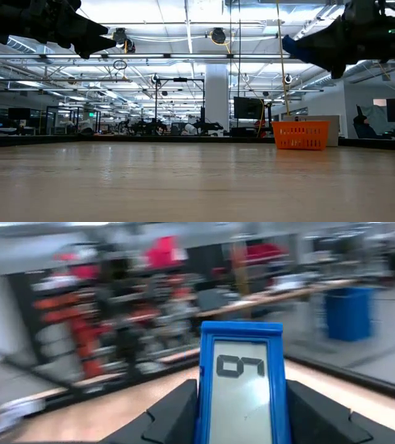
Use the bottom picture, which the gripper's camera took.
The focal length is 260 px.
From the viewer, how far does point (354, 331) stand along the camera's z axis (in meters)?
3.039

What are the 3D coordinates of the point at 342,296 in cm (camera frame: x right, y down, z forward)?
(175.6, -44.8, 306.1)

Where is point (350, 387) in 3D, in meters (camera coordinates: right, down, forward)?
(0.286, 0.102, 0.463)

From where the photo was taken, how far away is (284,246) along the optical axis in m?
5.335

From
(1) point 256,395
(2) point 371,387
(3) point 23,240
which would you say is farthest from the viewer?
(3) point 23,240

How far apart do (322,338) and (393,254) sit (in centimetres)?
271.7

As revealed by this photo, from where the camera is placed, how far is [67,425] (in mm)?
561

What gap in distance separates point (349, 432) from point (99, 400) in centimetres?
67.7

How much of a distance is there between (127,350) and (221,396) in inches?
24.70

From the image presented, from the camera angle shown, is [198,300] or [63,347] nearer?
[198,300]

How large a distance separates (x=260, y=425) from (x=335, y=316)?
3516 mm

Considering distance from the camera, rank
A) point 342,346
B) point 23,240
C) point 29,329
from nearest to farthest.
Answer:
1. point 342,346
2. point 29,329
3. point 23,240

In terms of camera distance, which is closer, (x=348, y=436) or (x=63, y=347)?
(x=348, y=436)

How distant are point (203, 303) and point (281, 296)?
32.30 inches

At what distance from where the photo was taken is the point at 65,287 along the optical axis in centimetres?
231.0

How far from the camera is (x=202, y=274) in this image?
17.007 ft

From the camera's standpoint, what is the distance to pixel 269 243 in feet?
17.313

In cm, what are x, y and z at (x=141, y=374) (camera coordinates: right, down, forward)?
(-15.0, 11.5, 71.7)

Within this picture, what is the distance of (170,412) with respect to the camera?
2.89 inches

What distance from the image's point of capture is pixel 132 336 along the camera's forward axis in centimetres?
68.5

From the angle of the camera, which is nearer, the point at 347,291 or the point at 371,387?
the point at 371,387

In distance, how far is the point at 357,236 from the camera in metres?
4.797

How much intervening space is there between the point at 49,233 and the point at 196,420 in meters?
4.851
